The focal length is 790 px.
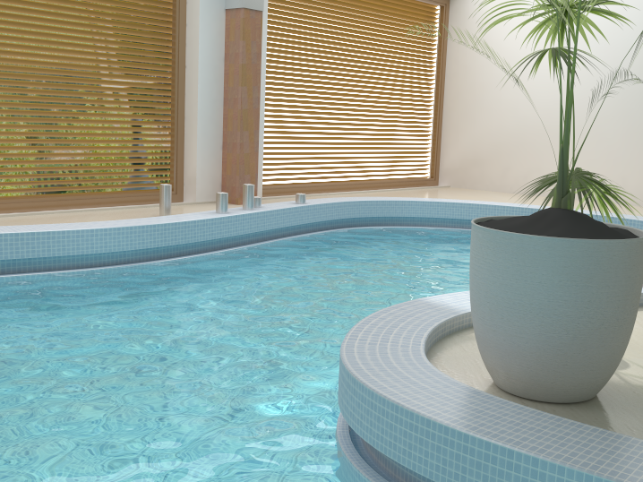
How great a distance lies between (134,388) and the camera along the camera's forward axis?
12.2 ft

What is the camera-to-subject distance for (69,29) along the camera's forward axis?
26.5 feet

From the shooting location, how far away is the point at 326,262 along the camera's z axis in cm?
717

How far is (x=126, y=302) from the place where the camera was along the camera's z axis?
5.35 meters

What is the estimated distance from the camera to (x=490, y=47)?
12304mm

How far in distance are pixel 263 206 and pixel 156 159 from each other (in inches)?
62.1

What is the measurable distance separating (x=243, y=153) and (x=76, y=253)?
10.4ft

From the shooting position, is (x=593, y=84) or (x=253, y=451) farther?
(x=593, y=84)

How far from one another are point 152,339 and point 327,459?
5.95ft

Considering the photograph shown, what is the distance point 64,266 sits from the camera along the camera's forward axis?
6.34 meters

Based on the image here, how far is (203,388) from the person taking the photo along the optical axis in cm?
374

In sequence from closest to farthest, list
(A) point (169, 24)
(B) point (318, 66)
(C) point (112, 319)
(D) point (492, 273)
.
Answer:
(D) point (492, 273) → (C) point (112, 319) → (A) point (169, 24) → (B) point (318, 66)

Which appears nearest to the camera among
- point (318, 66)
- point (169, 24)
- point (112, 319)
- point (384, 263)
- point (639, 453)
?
point (639, 453)

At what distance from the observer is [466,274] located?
22.5 feet

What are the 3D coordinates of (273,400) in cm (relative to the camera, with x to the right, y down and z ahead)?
(-22, 73, 361)

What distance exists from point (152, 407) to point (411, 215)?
661cm

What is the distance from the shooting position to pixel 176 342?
447 cm

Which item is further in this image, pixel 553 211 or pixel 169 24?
pixel 169 24

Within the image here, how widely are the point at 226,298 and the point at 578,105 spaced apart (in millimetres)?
7714

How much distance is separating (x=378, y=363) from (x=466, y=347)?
28.4 inches

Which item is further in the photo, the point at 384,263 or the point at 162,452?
the point at 384,263

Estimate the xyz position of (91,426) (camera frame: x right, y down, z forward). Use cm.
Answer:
(-93, 75, 325)

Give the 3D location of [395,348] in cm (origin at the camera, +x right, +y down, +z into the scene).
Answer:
(31, 45, 333)
